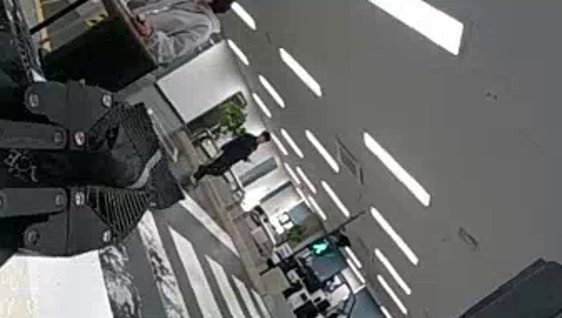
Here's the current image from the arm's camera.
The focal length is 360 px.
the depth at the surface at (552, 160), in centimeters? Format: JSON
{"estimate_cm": 237.3}
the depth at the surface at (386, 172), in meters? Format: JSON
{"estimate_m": 5.166}
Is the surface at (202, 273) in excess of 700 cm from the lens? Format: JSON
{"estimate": false}
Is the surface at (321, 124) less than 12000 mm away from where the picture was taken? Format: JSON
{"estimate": true}
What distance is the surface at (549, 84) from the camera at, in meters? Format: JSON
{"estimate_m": 2.091}
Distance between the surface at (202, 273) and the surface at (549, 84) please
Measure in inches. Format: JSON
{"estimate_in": 136.2}
